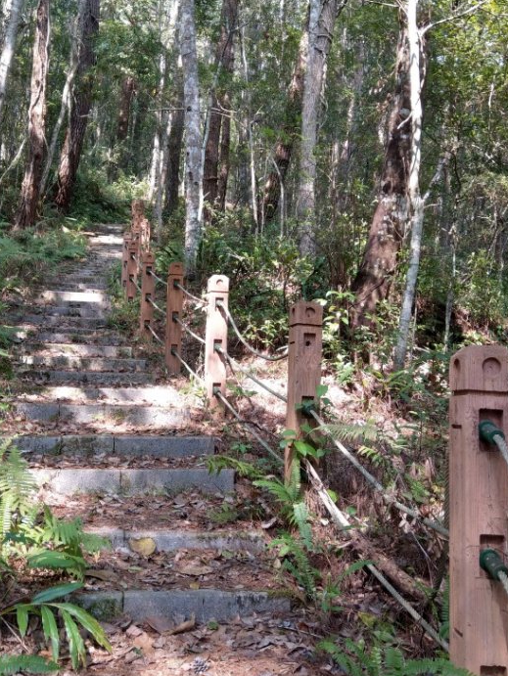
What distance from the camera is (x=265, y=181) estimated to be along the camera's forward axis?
47.2 feet

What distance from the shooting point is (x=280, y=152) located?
13569 mm

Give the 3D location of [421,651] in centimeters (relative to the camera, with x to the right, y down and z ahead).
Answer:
(77, 144, 303)

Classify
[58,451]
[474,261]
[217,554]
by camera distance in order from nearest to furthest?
[217,554] < [58,451] < [474,261]

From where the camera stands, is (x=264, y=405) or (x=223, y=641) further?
(x=264, y=405)

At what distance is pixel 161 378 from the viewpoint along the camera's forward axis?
22.5 ft

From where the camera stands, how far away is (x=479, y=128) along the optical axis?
10.6 metres

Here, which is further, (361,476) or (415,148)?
(415,148)

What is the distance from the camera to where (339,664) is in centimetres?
300

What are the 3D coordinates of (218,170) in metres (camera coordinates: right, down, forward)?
(-0.85, -4.00, 15.30)

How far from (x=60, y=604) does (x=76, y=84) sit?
1684cm

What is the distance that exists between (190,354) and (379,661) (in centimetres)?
503

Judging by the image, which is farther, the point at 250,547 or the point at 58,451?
the point at 58,451

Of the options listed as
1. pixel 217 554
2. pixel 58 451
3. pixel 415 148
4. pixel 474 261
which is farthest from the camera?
pixel 474 261

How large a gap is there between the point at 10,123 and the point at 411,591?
23.6 metres

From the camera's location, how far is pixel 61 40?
25.9 m

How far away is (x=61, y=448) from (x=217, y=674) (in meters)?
2.55

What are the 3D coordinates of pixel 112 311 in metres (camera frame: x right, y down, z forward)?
(-2.03, -0.38, 9.10)

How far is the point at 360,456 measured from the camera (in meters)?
4.64

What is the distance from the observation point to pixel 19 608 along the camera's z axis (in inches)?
116

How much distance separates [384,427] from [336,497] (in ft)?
6.70

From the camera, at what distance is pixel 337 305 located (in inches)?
330

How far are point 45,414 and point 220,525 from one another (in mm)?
2252
